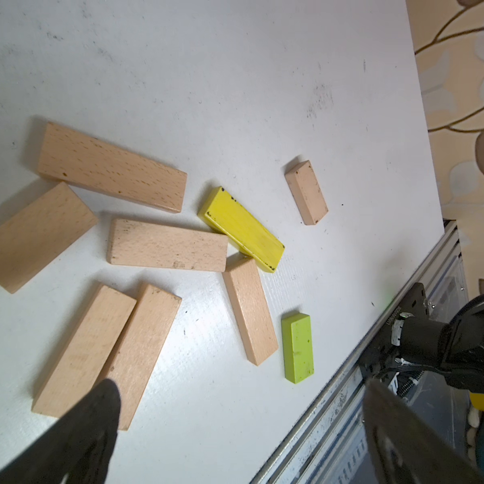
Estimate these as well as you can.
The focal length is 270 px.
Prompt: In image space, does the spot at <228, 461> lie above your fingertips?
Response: no

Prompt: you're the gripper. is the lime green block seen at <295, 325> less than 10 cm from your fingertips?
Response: no

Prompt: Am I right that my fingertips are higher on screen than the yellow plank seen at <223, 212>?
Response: no

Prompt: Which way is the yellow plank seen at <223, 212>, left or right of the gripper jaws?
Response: left

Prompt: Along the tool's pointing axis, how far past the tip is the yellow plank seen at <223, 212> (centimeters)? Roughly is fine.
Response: approx. 15 cm

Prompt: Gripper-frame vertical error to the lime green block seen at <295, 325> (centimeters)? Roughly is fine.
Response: 11 cm down

